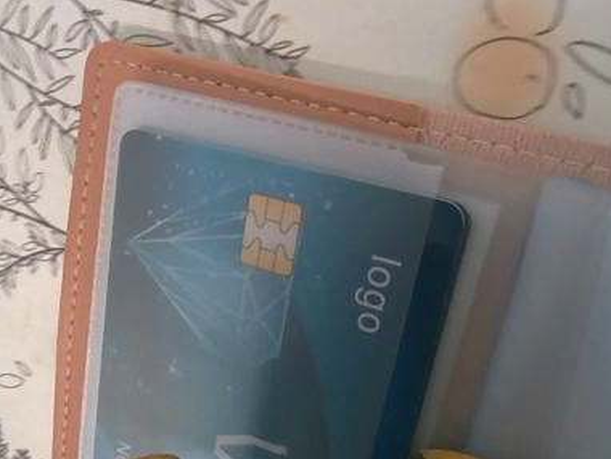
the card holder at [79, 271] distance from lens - 121 mm
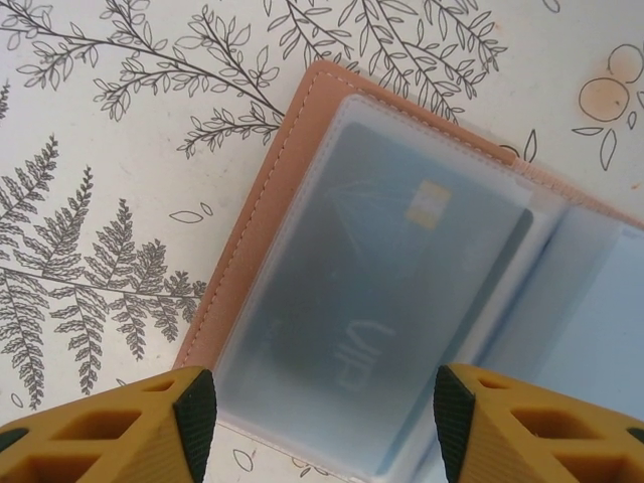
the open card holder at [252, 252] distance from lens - 110 mm
